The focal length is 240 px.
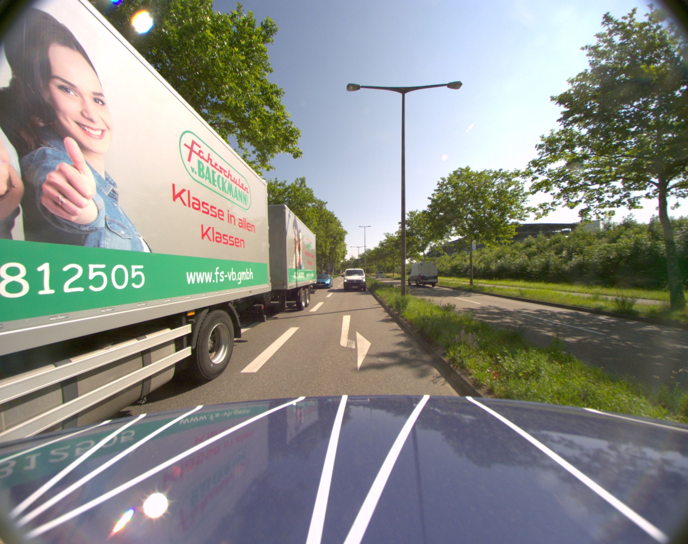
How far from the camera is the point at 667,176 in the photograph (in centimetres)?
867

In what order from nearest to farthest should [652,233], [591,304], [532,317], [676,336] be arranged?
[676,336] < [532,317] < [591,304] < [652,233]

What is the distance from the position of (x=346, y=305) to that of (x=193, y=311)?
9.40 meters

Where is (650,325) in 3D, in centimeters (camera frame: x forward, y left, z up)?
(758, -957, -158)

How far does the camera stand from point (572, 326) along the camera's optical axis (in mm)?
7747

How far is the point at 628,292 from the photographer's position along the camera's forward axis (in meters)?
15.7

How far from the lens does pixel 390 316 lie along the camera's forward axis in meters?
8.64

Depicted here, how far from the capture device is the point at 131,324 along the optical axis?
226 cm

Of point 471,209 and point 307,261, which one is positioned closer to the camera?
point 307,261

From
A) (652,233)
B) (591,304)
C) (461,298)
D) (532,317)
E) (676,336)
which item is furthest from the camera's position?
(652,233)

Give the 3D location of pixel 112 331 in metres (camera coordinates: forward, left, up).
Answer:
(2.07, 2.00, -0.49)

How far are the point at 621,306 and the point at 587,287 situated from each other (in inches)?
547

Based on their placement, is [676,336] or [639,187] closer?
[676,336]

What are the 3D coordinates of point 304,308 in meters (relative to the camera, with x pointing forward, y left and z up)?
(10.30, 1.76, -1.45)

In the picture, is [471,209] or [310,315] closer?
[310,315]

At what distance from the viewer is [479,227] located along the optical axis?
19979mm

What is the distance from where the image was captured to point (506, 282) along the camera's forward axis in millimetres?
28751

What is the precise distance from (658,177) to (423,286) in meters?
16.0

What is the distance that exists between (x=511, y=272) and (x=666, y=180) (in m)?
26.3

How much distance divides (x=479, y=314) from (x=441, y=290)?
12113 mm

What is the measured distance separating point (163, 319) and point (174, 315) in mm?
161

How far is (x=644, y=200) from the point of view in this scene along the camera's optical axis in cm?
1076

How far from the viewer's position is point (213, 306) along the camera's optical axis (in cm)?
365
